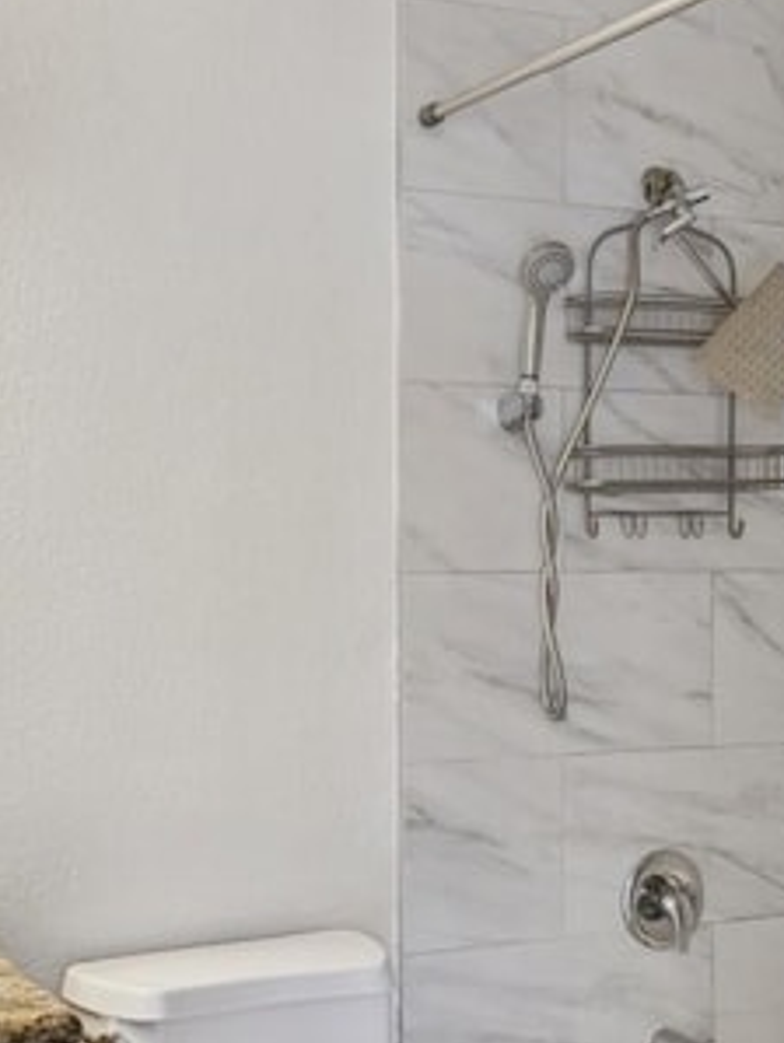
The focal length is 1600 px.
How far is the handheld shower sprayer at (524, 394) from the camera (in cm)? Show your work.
Endpoints: (552, 239), (520, 434)
Physical size: about 32.6 cm
Size in pixels = sqrt((552 - 520)^2 + (434 - 239)^2) = 198 px
Depth = focal length * physical size / size in pixels = 1600 * 32.6 / 198 = 263.4 cm
